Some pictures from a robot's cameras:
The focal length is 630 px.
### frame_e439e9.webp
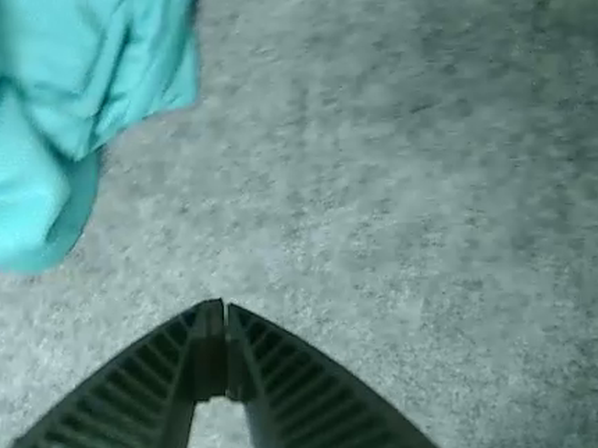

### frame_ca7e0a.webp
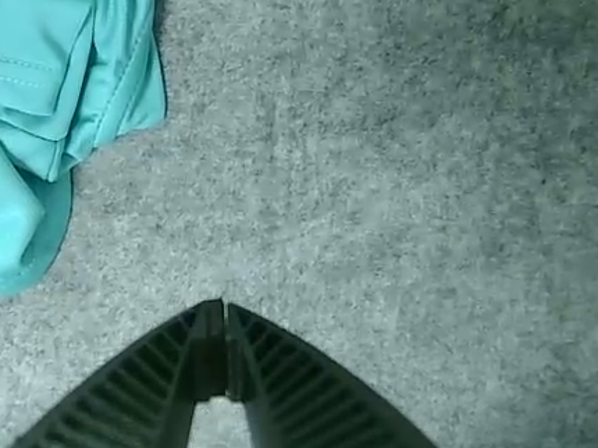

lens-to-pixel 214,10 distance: 23.3 cm
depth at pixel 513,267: 24.5 cm
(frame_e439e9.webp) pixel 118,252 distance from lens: 25.2 cm
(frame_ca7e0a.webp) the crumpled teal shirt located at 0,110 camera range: 21.6 cm
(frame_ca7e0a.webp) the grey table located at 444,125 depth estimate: 23.7 cm
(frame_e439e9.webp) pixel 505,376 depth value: 25.0 cm
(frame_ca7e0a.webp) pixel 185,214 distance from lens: 24.7 cm
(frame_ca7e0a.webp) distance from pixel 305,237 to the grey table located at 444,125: 6.7 cm
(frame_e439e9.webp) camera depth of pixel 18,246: 22.5 cm
